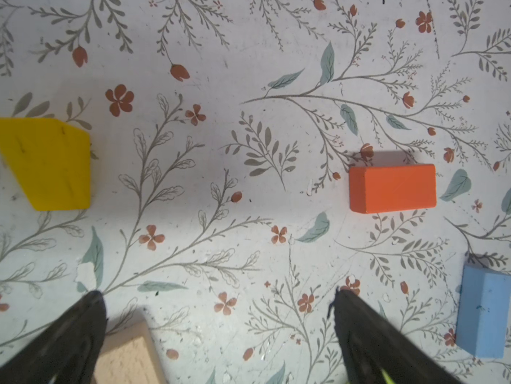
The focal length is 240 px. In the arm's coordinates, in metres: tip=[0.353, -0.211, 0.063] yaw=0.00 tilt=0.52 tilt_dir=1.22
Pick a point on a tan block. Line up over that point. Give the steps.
Tan block: pixel (126, 360)
Where the gripper would land: (201, 253)
Gap right in the picture ≈ -0.043 m
Gap up in the picture ≈ -0.047 m
Picture right, in the arm's axes = (cos(yaw), sin(yaw)) = (cos(0.00), sin(0.00)) = (1.000, 0.000)
Picture up, in the arm's axes = (-sin(yaw), cos(yaw)) = (0.000, 1.000)
Move = gap right × picture right + gap up × picture up = -0.043 × (1.000, 0.000) + (-0.047) × (0.000, 1.000) = (-0.043, -0.047) m
Goal = tip + move = (0.353, -0.211) + (-0.043, -0.047) = (0.310, -0.258) m
Length of the move = √((-0.043)² + (-0.047)²) = 0.064 m
Already lined up (within 0.02 m)? 0.064 ≥ 0.02, so no
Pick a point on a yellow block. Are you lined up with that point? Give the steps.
Yellow block: pixel (42, 164)
Where the gripper would land: (201, 253)
Gap right in the picture ≈ -0.078 m
Gap up in the picture ≈ 0.052 m
Picture right, in the arm's axes = (cos(yaw), sin(yaw)) = (cos(0.00), sin(0.00)) = (1.000, 0.000)
Picture up, in the arm's axes = (-sin(yaw), cos(yaw)) = (0.000, 1.000)
Move = gap right × picture right + gap up × picture up = -0.078 × (1.000, 0.000) + 0.052 × (0.000, 1.000) = (-0.078, 0.052) m
Goal = tip + move = (0.353, -0.211) + (-0.078, 0.052) = (0.275, -0.159) m
Length of the move = √((-0.078)² + 0.052²) = 0.094 m
Lined up (within 0.02 m)? 0.094 ≥ 0.02, so no
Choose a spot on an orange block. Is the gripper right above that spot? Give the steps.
Orange block: pixel (390, 188)
Where the gripper would land: (201, 253)
Gap right in the picture ≈ 0.128 m
Gap up in the picture ≈ 0.038 m
Picture right, in the arm's axes = (cos(yaw), sin(yaw)) = (cos(0.00), sin(0.00)) = (1.000, 0.000)
Picture up, in the arm's axes = (-sin(yaw), cos(yaw)) = (0.000, 1.000)
Move = gap right × picture right + gap up × picture up = 0.128 × (1.000, 0.000) + 0.038 × (0.000, 1.000) = (0.128, 0.038) m
Goal = tip + move = (0.353, -0.211) + (0.128, 0.038) = (0.481, -0.173) m
Length of the move = √(0.128² + 0.038²) = 0.134 m
Lined up (within 0.02 m)? 0.134 ≥ 0.02, so no
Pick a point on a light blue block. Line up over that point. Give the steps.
Light blue block: pixel (483, 311)
Where the gripper would land: (201, 253)
Gap right in the picture ≈ 0.213 m
Gap up in the picture ≈ -0.051 m
Picture right, in the arm's axes = (cos(yaw), sin(yaw)) = (cos(0.00), sin(0.00)) = (1.000, 0.000)
Picture up, in the arm's axes = (-sin(yaw), cos(yaw)) = (0.000, 1.000)
Move = gap right × picture right + gap up × picture up = 0.213 × (1.000, 0.000) + (-0.051) × (0.000, 1.000) = (0.213, -0.051) m
Goal = tip + move = (0.353, -0.211) + (0.213, -0.051) = (0.566, -0.262) m
Length of the move = √(0.213² + (-0.051)²) = 0.219 m
Already lined up (within 0.02 m)? 0.219 ≥ 0.02, so no
